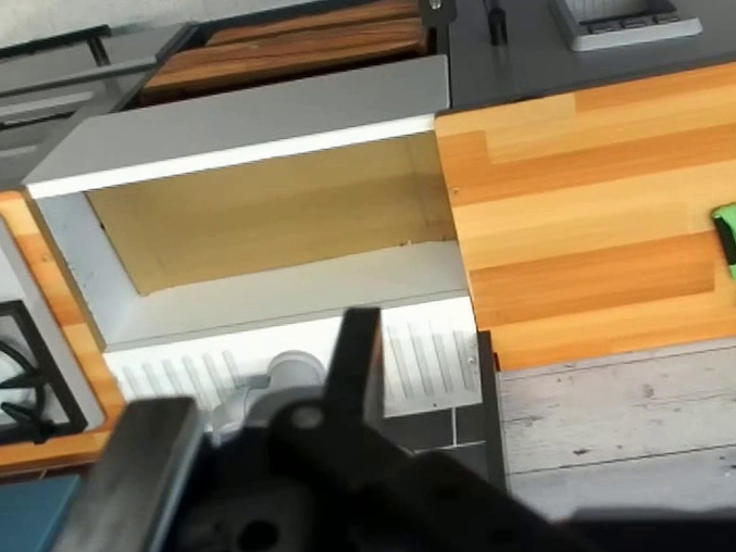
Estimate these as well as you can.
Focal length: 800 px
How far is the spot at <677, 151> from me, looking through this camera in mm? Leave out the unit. 560
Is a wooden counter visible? yes
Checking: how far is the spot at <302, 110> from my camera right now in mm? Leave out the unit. 660
